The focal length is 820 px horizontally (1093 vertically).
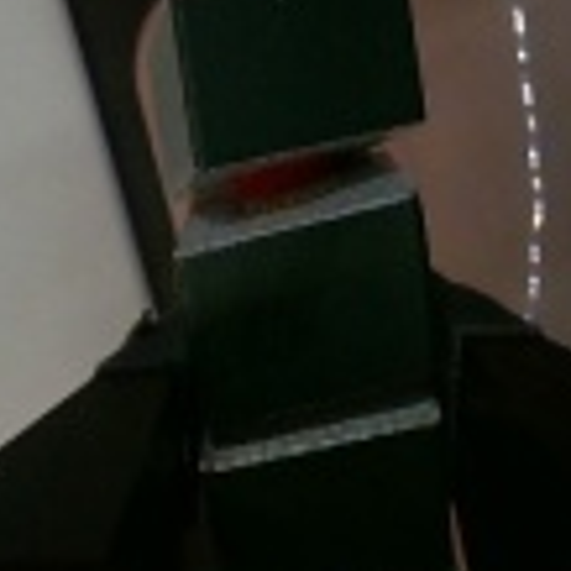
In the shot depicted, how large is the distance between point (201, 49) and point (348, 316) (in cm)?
3.2

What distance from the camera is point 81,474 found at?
0.087 m

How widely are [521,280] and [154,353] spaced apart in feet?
0.481

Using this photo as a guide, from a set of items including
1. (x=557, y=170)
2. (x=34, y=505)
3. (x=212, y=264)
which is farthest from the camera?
(x=557, y=170)

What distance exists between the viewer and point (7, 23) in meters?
0.266

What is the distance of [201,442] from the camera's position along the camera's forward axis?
0.108 metres

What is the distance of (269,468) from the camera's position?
0.107 metres

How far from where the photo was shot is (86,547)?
0.250 ft

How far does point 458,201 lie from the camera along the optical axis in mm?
237

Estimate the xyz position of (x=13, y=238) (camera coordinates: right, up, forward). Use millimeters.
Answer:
(-90, 12, 268)

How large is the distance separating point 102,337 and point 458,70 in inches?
5.01

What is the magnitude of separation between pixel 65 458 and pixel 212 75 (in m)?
0.041

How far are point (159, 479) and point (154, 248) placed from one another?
0.165 m

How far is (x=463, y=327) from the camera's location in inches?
4.65

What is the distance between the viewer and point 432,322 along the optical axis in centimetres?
10.8

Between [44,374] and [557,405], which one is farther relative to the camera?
[44,374]

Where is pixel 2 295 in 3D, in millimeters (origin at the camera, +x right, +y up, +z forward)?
(-94, -2, 270)

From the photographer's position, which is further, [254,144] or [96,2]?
[96,2]

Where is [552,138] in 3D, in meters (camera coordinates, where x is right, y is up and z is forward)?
(0.076, 0.031, 0.232)

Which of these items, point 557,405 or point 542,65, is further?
point 542,65

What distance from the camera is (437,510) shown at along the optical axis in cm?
11.0

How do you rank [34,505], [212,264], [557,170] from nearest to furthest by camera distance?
[34,505] → [212,264] → [557,170]

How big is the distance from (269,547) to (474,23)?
0.162 meters
